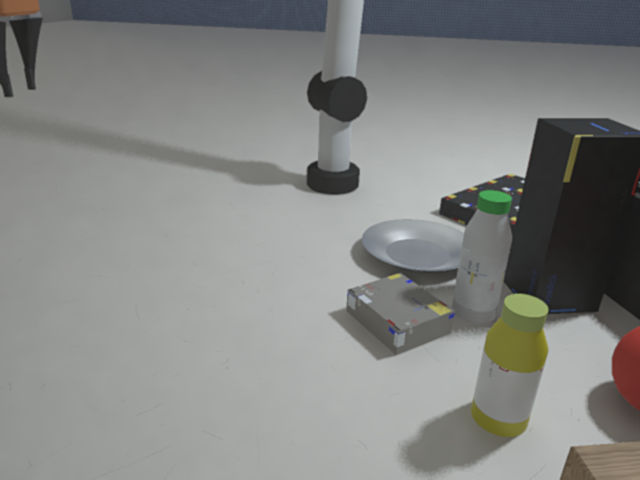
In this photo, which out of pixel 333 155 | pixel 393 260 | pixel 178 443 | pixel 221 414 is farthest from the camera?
pixel 333 155

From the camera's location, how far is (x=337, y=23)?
0.76m

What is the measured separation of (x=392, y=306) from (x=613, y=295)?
26.9 cm

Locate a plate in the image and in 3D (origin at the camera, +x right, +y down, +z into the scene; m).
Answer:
(415, 244), at (0.126, 0.006, 0.689)

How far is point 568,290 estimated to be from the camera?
54.5cm

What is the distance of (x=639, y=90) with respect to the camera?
6.030ft

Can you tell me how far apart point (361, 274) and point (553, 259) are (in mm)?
211

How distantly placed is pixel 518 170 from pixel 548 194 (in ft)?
1.67

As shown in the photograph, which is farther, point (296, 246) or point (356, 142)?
point (356, 142)

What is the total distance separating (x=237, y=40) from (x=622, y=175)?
276.4 cm

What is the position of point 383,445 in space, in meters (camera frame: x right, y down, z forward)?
(0.048, 0.155, 0.393)

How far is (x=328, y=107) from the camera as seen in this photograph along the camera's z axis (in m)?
0.79

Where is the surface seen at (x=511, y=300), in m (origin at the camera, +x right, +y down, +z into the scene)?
(0.140, 0.044, 0.381)

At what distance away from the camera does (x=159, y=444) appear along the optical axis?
38.8 cm

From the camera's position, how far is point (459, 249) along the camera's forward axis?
2.181 feet

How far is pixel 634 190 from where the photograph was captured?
501 millimetres

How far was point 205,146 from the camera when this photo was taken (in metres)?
1.07
